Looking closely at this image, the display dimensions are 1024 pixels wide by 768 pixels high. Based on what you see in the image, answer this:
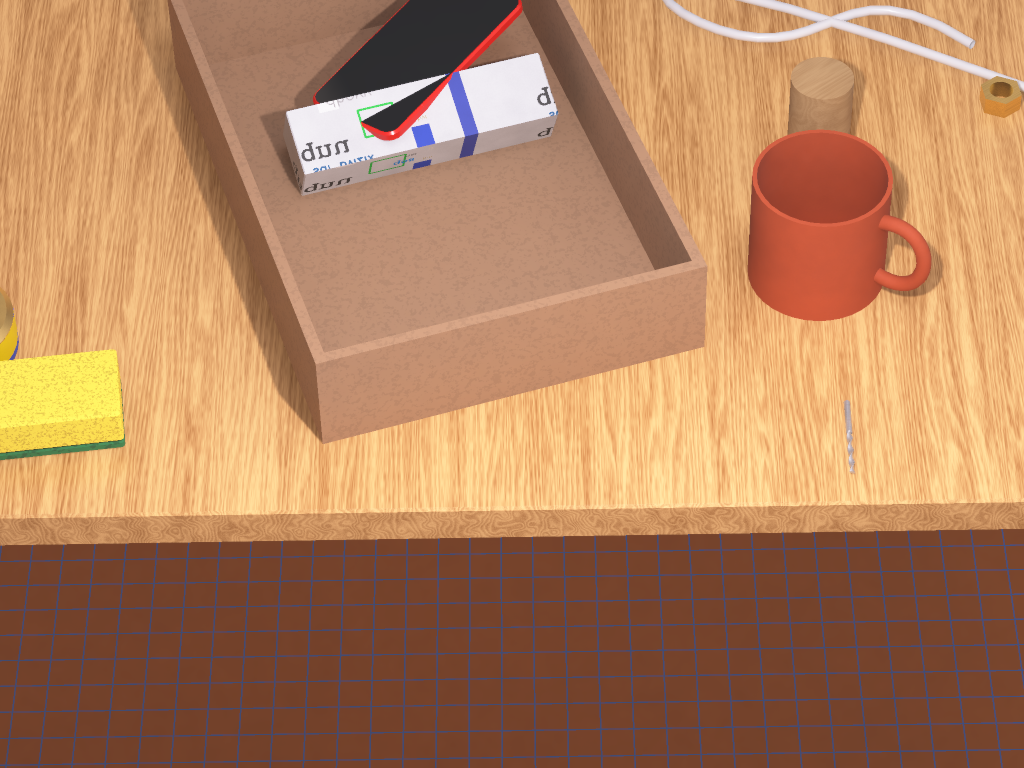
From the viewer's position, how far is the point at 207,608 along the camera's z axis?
3135mm

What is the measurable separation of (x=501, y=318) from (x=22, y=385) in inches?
12.18

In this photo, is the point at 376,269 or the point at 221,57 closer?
the point at 376,269

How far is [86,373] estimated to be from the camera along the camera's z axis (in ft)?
6.892

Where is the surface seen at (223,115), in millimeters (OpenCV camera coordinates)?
(-193, -180, 2201)

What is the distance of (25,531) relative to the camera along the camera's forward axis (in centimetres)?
207.4

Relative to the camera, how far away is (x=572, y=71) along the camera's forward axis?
89.77 inches

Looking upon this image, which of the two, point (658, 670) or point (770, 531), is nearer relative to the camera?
point (770, 531)

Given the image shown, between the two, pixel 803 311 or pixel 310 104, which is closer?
pixel 803 311

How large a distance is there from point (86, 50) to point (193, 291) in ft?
0.855

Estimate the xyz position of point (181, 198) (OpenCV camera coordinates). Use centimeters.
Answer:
(-22.7, -12.7, 225.5)

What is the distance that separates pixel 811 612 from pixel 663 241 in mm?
1028

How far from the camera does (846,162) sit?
2175 millimetres

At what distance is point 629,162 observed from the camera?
2.191m

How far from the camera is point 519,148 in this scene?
7.477 ft

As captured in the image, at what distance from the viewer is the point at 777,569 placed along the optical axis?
10.352 feet

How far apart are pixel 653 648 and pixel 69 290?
1041mm
